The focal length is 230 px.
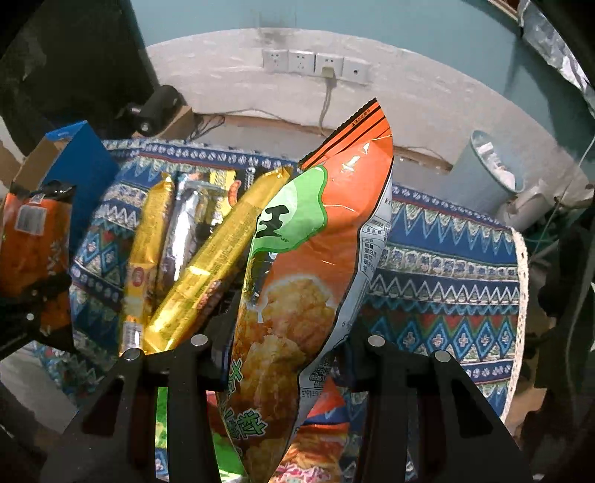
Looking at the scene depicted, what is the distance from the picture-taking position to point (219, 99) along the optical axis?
758 mm

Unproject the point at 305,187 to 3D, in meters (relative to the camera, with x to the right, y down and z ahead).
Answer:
(0.003, -0.021, 0.087)

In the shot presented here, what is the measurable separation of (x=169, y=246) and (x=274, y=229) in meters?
0.159

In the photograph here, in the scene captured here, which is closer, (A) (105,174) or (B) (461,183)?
(A) (105,174)

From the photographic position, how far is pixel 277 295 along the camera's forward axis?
0.244ft

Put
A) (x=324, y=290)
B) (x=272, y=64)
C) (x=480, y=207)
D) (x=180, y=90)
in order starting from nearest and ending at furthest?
1. (x=324, y=290)
2. (x=480, y=207)
3. (x=272, y=64)
4. (x=180, y=90)

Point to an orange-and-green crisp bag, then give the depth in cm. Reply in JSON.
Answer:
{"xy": [309, 275], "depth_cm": 7.5}

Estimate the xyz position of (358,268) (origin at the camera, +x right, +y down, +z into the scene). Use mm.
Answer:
(21, 9, 77)

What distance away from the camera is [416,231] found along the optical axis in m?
0.239

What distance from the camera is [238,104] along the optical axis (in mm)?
769

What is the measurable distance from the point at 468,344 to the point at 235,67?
93.5cm

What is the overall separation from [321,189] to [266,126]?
2.880 feet

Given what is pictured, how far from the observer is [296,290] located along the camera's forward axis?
7.4 centimetres

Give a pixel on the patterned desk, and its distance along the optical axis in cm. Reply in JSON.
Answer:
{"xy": [446, 268], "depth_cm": 23.0}

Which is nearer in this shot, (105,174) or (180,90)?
(105,174)

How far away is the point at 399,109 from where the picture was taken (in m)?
0.623

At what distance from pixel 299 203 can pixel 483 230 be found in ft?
0.935

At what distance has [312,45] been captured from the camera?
0.498 meters

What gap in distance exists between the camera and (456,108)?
524mm
